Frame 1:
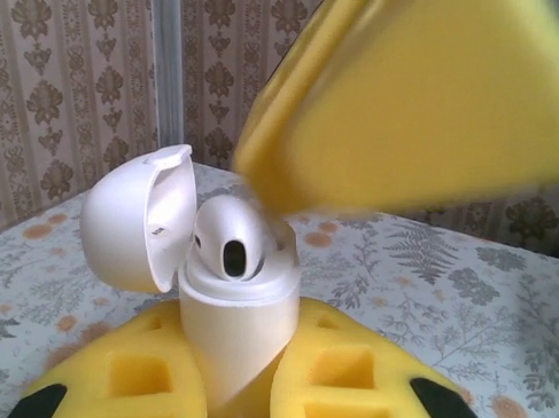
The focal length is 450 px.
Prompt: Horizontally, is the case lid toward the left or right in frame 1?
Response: left

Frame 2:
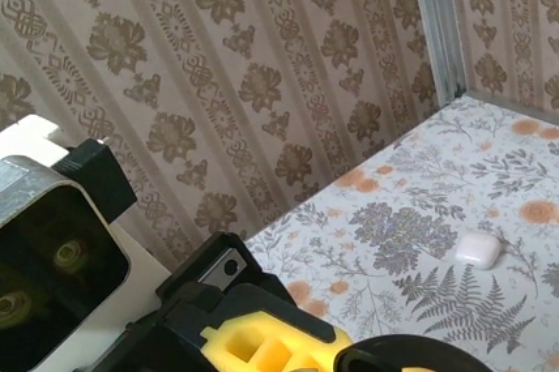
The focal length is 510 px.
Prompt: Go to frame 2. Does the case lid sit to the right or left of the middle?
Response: right

